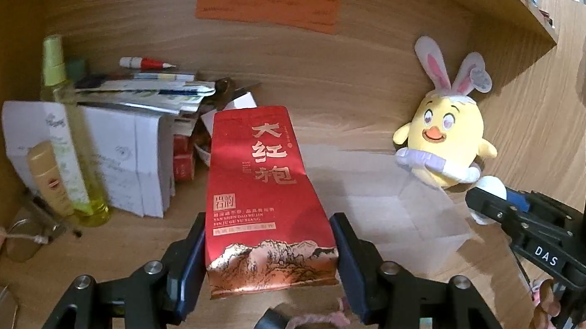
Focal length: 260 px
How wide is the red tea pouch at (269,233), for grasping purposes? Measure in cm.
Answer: 5.0 cm
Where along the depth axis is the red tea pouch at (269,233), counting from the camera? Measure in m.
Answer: 0.097 m
